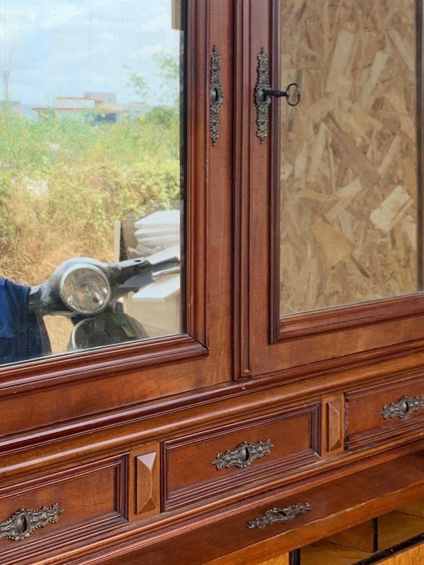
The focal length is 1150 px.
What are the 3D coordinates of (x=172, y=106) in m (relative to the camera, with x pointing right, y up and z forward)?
(-0.05, 0.22, 1.44)

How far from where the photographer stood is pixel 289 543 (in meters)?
1.57

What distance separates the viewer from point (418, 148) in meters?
1.89

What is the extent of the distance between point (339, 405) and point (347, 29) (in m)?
0.55

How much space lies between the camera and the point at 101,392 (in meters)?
1.38

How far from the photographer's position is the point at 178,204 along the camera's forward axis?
147 centimetres

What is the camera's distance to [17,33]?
1.25 metres

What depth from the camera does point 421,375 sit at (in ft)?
6.31

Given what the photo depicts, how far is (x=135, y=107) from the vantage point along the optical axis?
1.40 m

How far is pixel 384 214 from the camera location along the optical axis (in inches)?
72.7

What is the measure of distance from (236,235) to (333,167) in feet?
0.92

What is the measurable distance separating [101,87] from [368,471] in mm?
796

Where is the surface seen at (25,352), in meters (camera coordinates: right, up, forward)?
(-0.21, -0.08, 1.30)

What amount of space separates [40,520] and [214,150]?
20.0 inches

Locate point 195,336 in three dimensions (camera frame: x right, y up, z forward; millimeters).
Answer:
(-22, -67, 1494)

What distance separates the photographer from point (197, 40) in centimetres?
145

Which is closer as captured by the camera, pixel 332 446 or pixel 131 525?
pixel 131 525

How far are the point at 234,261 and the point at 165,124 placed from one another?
215 millimetres

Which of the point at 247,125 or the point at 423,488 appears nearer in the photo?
the point at 247,125

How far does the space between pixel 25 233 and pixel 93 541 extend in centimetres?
37

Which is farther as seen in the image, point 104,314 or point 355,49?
point 355,49
